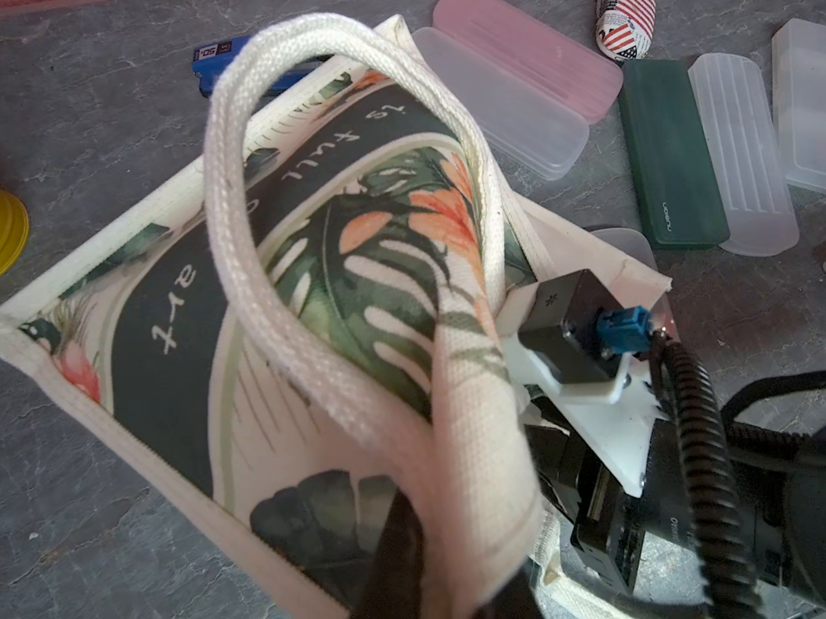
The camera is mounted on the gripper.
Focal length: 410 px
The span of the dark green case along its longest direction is 20.1 centimeters.
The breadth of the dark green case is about 8.0 centimeters.
